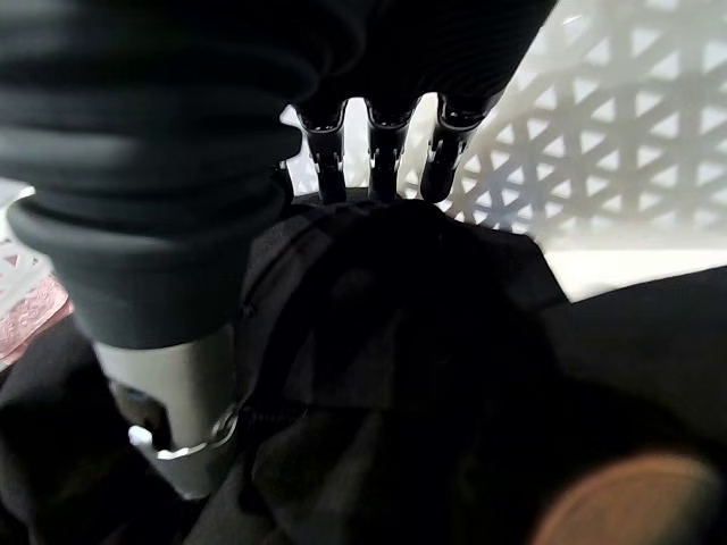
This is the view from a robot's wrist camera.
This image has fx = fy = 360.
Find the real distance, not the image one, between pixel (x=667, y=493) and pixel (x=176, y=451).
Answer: About 16.4 cm
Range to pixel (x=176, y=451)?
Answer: About 9.9 cm
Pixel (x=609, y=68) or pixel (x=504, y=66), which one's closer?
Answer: Pixel (x=504, y=66)
